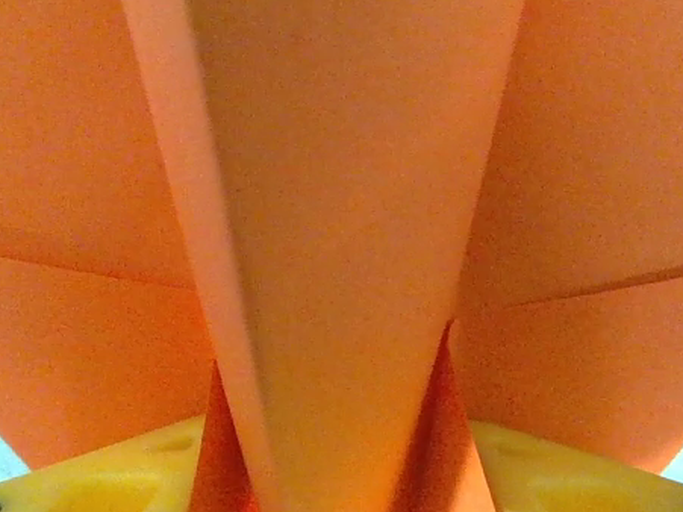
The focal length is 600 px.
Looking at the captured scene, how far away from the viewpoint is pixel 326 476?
74 millimetres

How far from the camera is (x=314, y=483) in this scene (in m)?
0.07

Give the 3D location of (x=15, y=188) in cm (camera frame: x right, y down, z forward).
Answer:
(-4.4, -0.9, 8.0)

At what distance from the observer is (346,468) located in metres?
0.08

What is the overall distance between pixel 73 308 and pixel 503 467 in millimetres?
62

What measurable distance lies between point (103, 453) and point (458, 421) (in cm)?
4.6

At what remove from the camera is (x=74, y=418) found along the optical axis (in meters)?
0.09

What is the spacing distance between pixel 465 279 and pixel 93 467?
0.05 metres

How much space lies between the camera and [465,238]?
7.9cm

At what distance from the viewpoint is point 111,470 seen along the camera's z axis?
73 mm

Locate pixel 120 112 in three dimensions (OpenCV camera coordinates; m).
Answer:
(-0.028, -0.018, 0.076)

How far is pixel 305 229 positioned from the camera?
0.187ft

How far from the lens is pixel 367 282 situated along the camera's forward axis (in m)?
0.07

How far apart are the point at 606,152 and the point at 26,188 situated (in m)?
0.08

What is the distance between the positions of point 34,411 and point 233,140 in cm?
6.4

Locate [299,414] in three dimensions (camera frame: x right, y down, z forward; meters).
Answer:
(-0.005, 0.017, 0.066)

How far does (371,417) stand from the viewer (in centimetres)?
7.6

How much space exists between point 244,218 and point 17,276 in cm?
5.0
